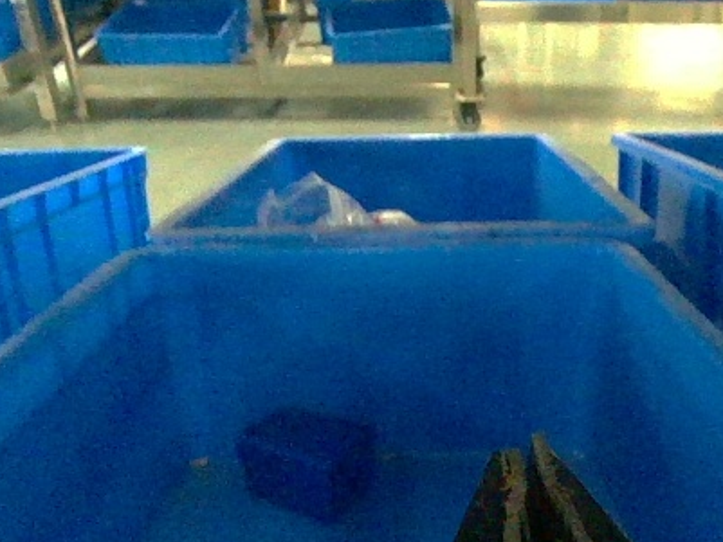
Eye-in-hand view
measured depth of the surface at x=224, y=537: 0.440 metres
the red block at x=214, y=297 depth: not found
